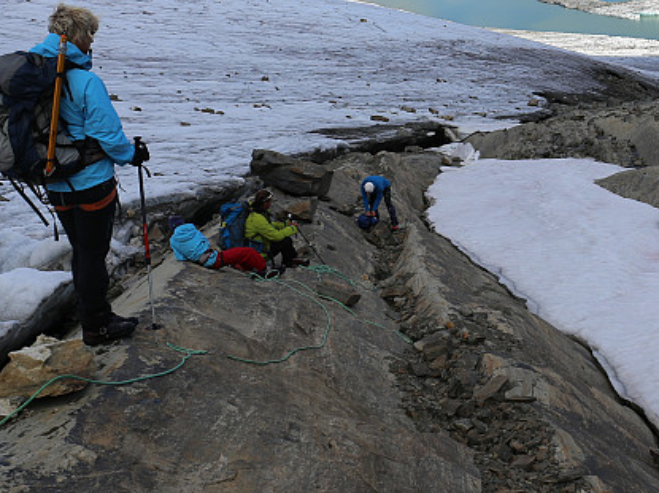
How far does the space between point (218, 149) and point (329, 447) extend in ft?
31.6

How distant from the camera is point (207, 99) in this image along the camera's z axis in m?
20.3

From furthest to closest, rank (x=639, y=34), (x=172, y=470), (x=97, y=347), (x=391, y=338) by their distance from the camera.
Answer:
(x=639, y=34) → (x=391, y=338) → (x=97, y=347) → (x=172, y=470)

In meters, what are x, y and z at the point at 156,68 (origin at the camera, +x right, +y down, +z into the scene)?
(-5.11, -5.55, 23.45)

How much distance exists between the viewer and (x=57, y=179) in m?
5.47

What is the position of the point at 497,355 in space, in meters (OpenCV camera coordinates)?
(1.63, 1.05, 7.00)

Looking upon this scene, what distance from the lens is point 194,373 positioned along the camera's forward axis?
18.4 feet

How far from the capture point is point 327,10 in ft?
114

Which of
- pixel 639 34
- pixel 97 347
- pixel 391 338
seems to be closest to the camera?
pixel 97 347

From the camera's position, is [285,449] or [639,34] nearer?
[285,449]

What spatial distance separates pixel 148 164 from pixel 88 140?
296 inches

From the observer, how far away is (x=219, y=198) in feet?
36.8

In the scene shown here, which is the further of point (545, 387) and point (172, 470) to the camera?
point (545, 387)

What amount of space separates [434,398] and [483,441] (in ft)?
2.51

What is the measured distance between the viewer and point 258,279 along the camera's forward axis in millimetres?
7503

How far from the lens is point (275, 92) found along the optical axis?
2193 centimetres

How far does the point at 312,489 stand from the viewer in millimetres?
4791

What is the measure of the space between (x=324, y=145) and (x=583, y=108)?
12.2 m

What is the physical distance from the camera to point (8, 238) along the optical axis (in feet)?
27.3

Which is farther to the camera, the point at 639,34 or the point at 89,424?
the point at 639,34

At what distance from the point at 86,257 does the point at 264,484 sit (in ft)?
6.99

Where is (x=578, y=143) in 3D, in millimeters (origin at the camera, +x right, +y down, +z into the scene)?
(6155, -2511, 17047)

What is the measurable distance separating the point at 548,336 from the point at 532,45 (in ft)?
88.3
